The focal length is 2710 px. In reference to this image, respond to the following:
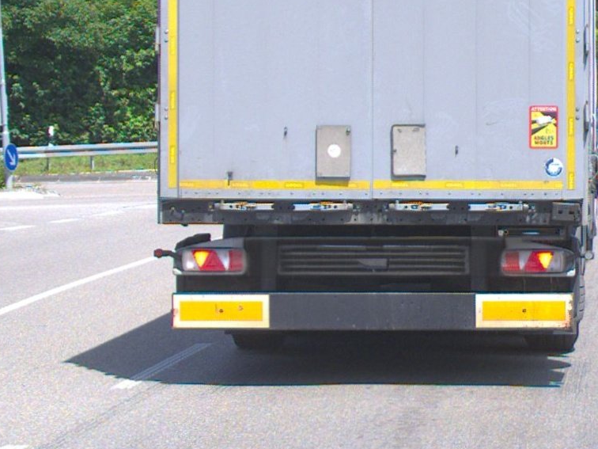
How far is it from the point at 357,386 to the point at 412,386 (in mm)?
330

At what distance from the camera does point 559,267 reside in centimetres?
1573

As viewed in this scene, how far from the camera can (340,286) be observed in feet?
55.2

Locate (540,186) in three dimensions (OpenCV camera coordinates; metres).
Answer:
(1.40, -0.22, 15.65)

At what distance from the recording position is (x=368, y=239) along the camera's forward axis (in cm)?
1924

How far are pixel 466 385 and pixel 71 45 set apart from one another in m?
63.6

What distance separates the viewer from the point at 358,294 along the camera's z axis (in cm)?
1683

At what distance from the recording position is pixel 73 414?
50.0 feet

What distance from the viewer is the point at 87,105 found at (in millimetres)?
79870

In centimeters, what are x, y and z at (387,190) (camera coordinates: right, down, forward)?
(51, -19, 1571)

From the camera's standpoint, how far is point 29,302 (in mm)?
24160

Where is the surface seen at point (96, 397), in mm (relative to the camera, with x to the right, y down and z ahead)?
(-1189, 1002, 15990)

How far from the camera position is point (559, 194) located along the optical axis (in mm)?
15591

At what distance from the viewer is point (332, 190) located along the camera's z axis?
1574cm
